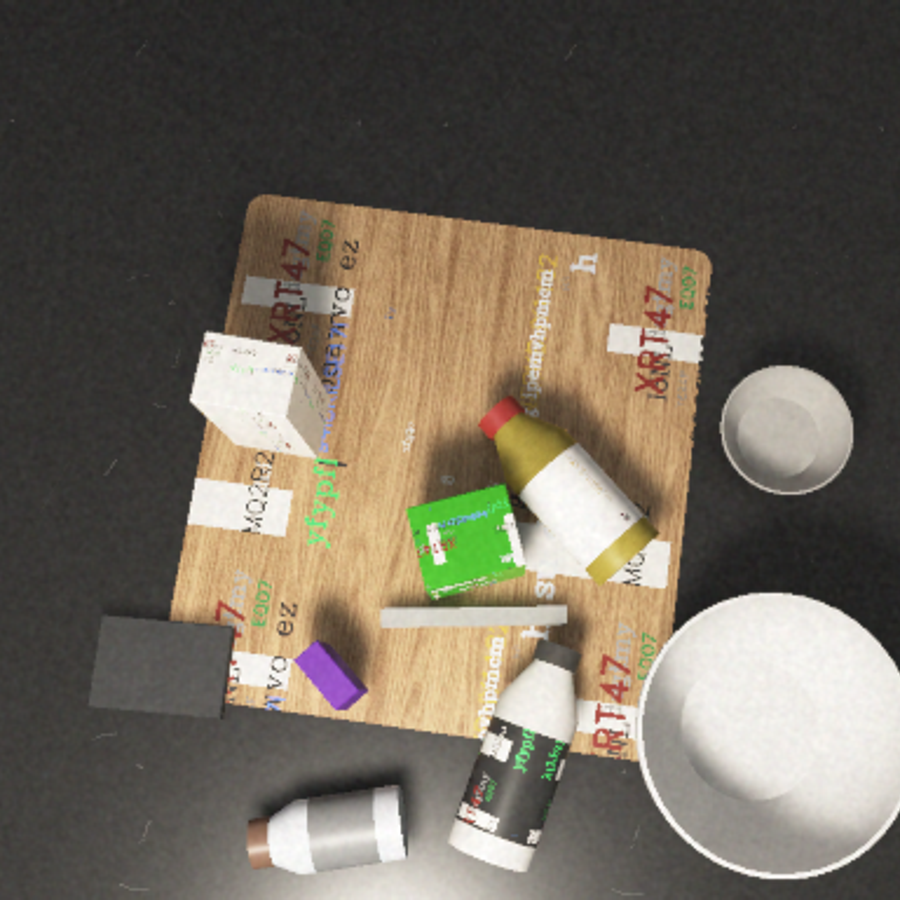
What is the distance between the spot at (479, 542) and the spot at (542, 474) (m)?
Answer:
0.065
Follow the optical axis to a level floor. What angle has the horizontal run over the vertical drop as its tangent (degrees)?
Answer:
12
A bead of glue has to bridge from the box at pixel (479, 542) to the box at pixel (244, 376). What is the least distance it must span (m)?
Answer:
0.079
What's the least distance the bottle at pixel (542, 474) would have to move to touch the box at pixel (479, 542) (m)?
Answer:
0.007
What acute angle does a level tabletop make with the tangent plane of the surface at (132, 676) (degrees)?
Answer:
0
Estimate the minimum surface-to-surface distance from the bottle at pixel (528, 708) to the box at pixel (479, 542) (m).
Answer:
0.043
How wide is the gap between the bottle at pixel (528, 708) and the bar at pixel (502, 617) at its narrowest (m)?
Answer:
0.011
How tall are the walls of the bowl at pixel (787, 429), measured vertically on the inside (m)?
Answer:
0.025
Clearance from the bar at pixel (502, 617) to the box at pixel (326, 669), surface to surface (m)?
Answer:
0.033
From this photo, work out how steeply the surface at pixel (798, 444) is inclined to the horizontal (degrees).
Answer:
0
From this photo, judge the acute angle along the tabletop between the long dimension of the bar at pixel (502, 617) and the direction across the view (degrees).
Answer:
0
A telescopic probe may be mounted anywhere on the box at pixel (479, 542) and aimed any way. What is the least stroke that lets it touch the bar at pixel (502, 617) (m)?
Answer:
0.007
